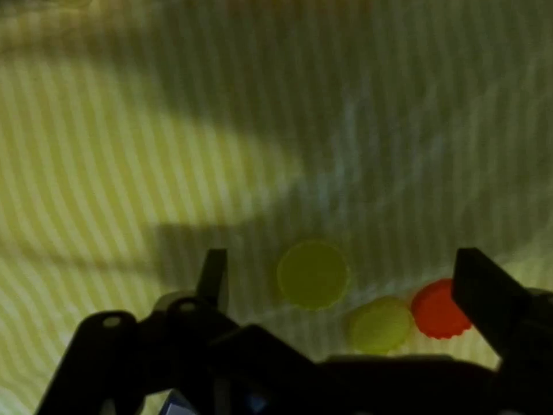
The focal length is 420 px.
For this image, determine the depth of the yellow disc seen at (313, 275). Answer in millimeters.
About 184mm from the camera.
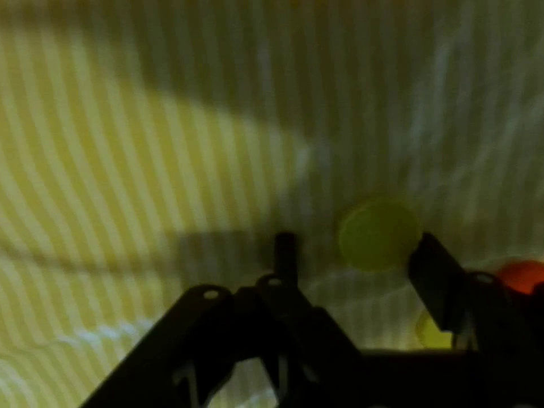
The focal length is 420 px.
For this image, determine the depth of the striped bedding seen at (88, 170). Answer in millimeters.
About 143mm from the camera.
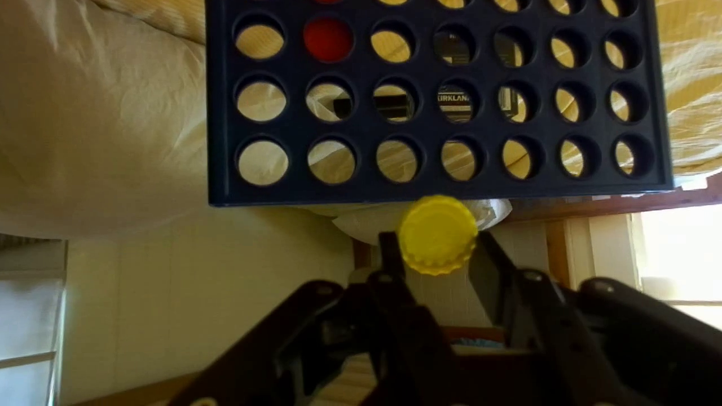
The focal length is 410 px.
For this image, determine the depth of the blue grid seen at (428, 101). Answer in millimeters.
About 216mm from the camera.
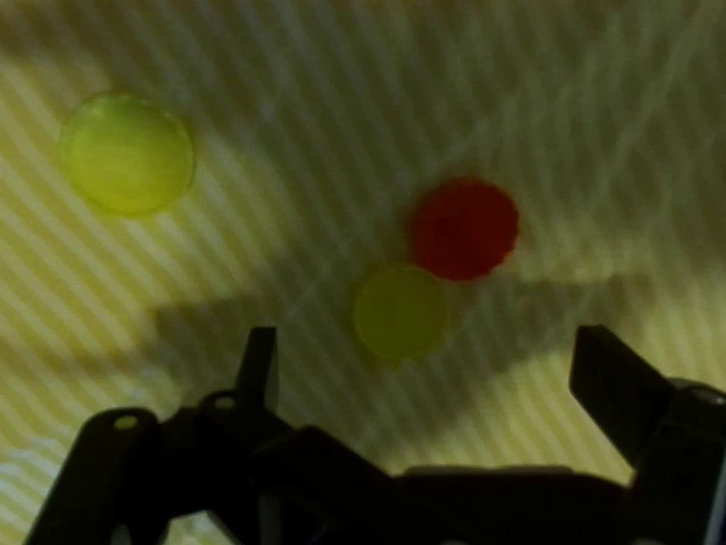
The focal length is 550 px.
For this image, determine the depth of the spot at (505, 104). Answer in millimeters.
About 156mm from the camera.
